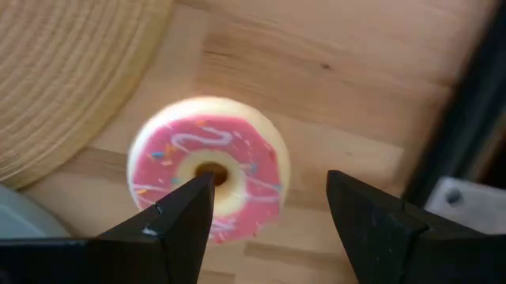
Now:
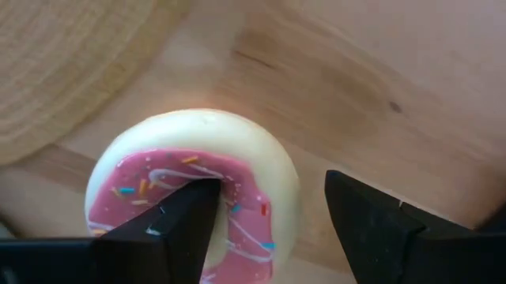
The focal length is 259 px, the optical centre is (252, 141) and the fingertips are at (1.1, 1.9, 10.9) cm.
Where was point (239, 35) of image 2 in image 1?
[205, 38]
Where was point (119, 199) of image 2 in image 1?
[153, 162]
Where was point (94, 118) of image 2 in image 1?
[113, 121]
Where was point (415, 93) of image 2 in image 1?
[339, 54]
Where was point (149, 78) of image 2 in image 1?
[147, 83]
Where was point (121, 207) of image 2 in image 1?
[155, 168]
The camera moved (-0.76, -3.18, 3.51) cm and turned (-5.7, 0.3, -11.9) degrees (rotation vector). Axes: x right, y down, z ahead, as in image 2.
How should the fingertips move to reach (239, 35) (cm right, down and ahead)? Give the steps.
Match in image 1: (205, 38)
Lens distortion: small
Without the rotation = (205, 38) rotated by (5.7, -0.3, 11.9) degrees = (227, -1)
Parallax in y = -1 - 35 = -36 px
Pixels from centre = -1 - 141 = -142 px
Depth = (focal length · move down - pixels from centre · move ahead) / parallax = (259 · (-3.18) - (-142) · 3.51) / (-36) = (-823.62 - (-498.42)) / (-36) = -325.2 / (-36) = 9.0 cm
Right of the camera = (x - centre x) · depth / focal length = (239 - 252) · 9.0 / 259 = -0.5 cm
Down from the camera = (y - centre y) · depth / focal length = (35 - 141) · 9.0 / 259 = -3.7 cm
From the fingertips = (right, down, depth) - fingertips = (-0.5, -3.7, 9.0) - (1.1, 1.9, 10.9) = (-1.6, -5.6, -1.9) cm
Between the fingers? no
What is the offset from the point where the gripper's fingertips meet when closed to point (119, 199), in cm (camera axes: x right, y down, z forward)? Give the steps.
Match in image 1: (153, 162)
Lens distortion: small
Without the rotation = (153, 162) rotated by (5.7, -0.3, 11.9) degrees = (152, 115)
Parallax in y = 115 - 199 = -84 px
Pixels from centre = 115 - 141 = -26 px
Depth = (focal length · move down - pixels from centre · move ahead) / parallax = (259 · (-3.18) - (-26) · 3.51) / (-84) = (-823.62 - (-91.26)) / (-84) = -732.36 / (-84) = 8.7 cm
Right of the camera = (x - centre x) · depth / focal length = (119 - 252) · 8.7 / 259 = -4.5 cm
Down from the camera = (y - centre y) · depth / focal length = (199 - 141) · 8.7 / 259 = 1.9 cm
From the fingertips = (right, down, depth) - fingertips = (-4.5, 1.9, 8.7) - (1.1, 1.9, 10.9) = (-5.6, 0.0, -2.2) cm
Between the fingers? no
